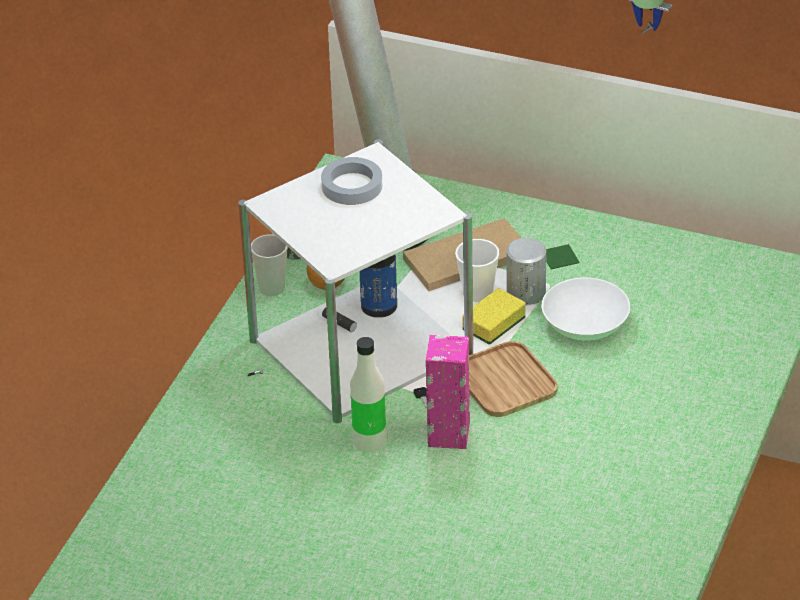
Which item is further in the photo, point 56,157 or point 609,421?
point 56,157

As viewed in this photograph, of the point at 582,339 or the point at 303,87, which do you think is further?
the point at 303,87

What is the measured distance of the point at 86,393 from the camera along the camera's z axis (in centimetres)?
585.3

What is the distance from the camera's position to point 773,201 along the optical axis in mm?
5229

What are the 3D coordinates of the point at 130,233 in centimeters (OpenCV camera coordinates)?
(-62.3, -15.4, 627.3)

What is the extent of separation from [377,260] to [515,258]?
416 mm

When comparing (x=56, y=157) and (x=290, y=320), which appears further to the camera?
(x=56, y=157)

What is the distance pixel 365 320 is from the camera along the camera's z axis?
506.5cm

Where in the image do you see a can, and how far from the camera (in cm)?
[526, 270], 504.1 cm

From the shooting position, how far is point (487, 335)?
5.005 meters

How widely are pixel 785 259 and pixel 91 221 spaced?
1843 mm

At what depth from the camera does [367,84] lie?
16.360 feet

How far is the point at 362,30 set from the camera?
4.902 meters

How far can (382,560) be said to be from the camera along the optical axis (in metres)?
4.600

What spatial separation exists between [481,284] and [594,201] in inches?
16.83

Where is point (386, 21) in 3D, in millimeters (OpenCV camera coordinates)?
(-34, -709, 6909)

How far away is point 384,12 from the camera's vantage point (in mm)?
6941

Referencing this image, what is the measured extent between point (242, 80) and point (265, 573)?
93.49 inches
